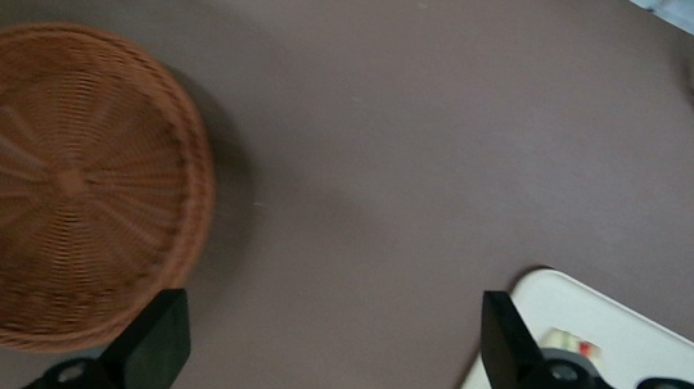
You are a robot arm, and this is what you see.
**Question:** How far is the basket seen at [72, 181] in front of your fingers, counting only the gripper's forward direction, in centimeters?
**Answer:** 30.9 centimeters

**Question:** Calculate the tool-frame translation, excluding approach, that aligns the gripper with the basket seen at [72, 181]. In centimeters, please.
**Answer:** 27.6 centimeters left; 4.1 centimeters down

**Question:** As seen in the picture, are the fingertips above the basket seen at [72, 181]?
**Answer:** no

